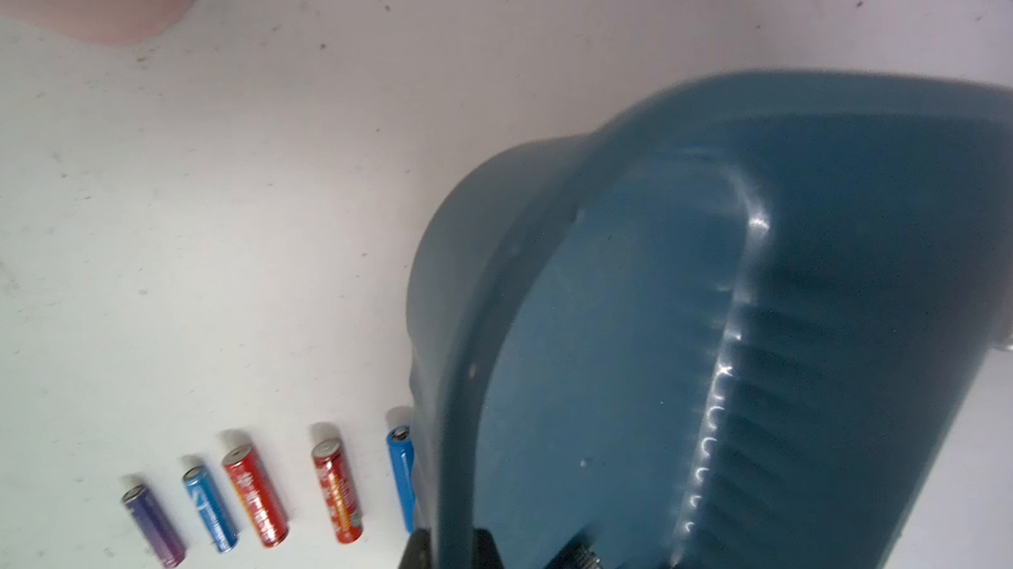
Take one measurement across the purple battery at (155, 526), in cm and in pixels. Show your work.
Actual size ≈ 4.4 cm
Opposite edges: (132, 489), (178, 563)
Size in pixels = √((178 - 132)² + (563 - 489)²) = 87 px
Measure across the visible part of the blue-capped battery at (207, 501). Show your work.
Actual size ≈ 4.4 cm
Opposite edges: (192, 468), (230, 549)
Size in pixels = √((230 - 192)² + (549 - 468)²) = 89 px
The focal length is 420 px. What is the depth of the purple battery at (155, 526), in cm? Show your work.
Distance from the camera = focal length × actual size / size in pixels = 420 × 4.4 / 87 = 21.2 cm
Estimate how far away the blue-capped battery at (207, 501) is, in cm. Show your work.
Distance from the camera = focal length × actual size / size in pixels = 420 × 4.4 / 89 = 20.8 cm
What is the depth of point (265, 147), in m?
0.158
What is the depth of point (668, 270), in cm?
15.1
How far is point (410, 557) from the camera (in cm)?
8.3
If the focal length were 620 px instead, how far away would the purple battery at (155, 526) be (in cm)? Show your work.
Distance from the camera = focal length × actual size / size in pixels = 620 × 4.4 / 87 = 31.4 cm
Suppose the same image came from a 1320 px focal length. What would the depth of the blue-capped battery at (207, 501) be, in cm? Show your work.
Distance from the camera = focal length × actual size / size in pixels = 1320 × 4.4 / 89 = 65.3 cm
